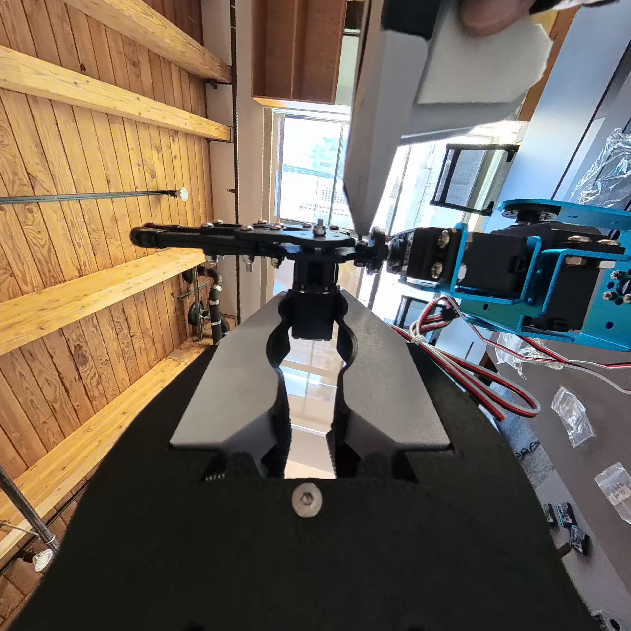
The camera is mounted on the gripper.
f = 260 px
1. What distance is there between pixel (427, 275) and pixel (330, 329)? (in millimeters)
48 mm or so.
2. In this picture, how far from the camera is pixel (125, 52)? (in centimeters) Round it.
It's 196 cm away.
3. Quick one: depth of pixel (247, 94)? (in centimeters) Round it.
279 cm from the camera.
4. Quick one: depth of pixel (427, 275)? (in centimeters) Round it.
Roughly 10 cm.
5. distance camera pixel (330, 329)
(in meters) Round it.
Depth: 0.13 m.
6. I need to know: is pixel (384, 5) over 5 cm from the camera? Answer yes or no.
Yes.
